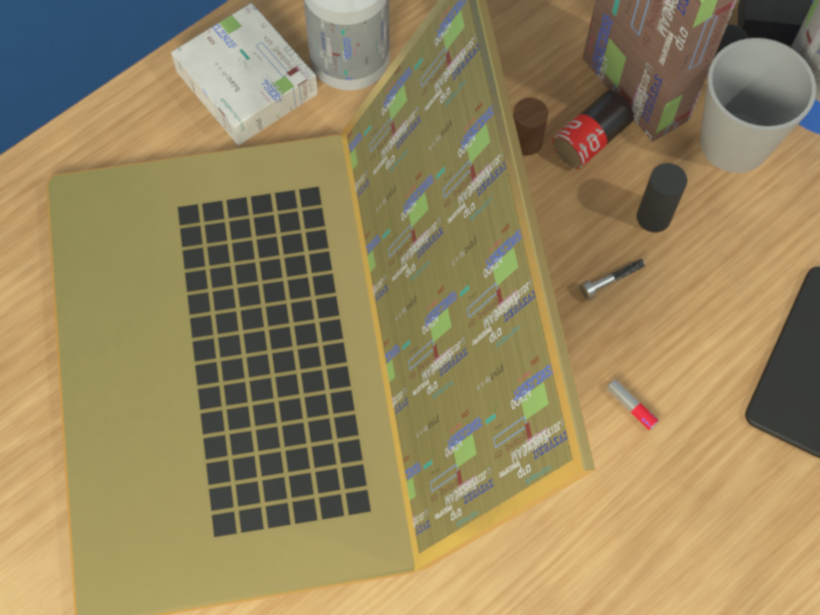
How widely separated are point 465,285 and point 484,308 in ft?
0.095

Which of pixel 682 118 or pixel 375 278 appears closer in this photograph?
pixel 375 278

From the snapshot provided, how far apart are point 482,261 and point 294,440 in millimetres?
207

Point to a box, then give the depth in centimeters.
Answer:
(245,73), 103.0 centimeters

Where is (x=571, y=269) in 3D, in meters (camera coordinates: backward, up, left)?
(-0.996, 0.029, -0.125)

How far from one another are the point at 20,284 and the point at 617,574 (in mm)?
496

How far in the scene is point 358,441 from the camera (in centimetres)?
92.7

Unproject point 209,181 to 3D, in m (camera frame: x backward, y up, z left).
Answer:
(-1.011, 0.099, 0.157)

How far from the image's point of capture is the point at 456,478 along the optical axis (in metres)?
0.845

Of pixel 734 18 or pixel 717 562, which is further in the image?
pixel 734 18

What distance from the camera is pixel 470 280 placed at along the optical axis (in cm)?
83.8

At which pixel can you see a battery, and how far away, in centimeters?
(632, 404), 94.3 centimeters

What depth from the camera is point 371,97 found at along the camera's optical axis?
38.58 inches

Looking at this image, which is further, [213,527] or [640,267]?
[640,267]

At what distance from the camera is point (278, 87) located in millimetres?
1025

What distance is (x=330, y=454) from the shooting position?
0.923m

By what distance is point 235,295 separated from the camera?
3.191 ft

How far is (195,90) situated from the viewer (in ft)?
3.441

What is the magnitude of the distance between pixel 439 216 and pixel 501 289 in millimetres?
98
